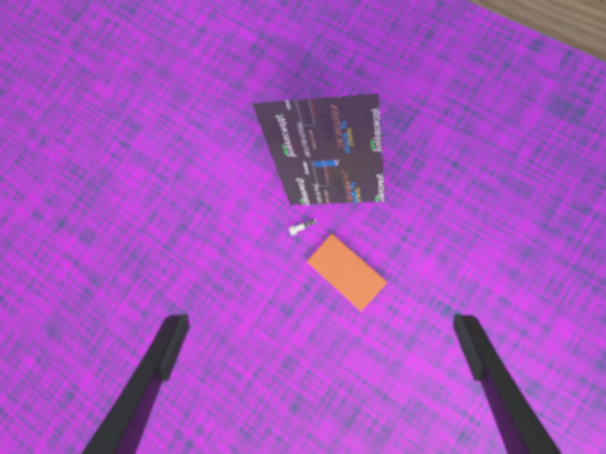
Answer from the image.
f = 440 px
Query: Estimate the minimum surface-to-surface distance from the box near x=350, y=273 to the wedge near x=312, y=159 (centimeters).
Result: 2.2
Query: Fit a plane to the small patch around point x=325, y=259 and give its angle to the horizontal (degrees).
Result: 0
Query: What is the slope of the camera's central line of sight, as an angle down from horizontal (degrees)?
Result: 74
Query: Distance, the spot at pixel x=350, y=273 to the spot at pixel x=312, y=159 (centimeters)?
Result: 8.1
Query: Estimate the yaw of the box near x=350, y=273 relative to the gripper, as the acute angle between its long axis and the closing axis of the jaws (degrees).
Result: 42
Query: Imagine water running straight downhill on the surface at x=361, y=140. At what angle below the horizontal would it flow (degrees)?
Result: 69
